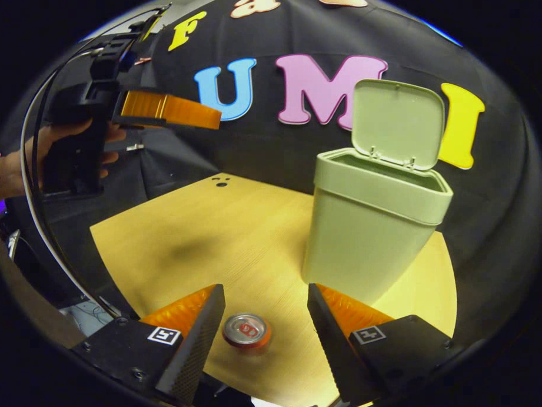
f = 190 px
> The pale green bin seen at (371, 237) and point (218, 68): which one is nearer to the camera?
the pale green bin seen at (371, 237)
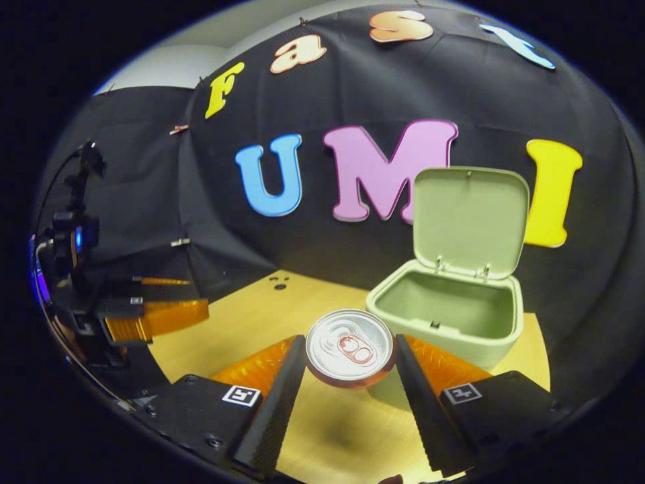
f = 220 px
> The open bin seen at (455, 316) and point (520, 317): which one is nearer to the camera?
point (520, 317)
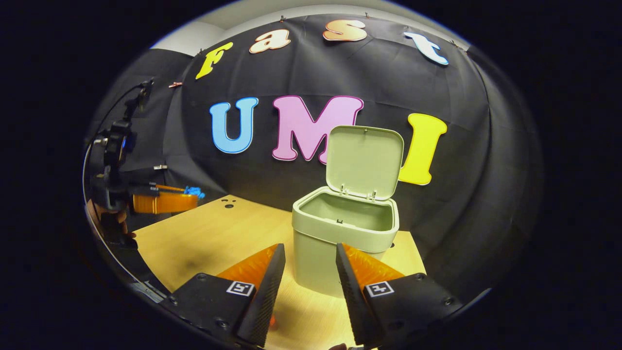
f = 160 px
> The desktop seen at (214, 233) and the bin seen at (316, 250): which one is nearer to the camera?
the bin
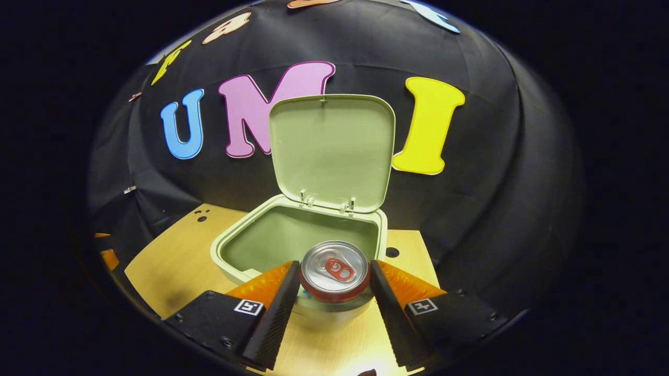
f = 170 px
> Point (350, 290) and the open bin seen at (246, 237): which one is nearer to the camera?
point (350, 290)
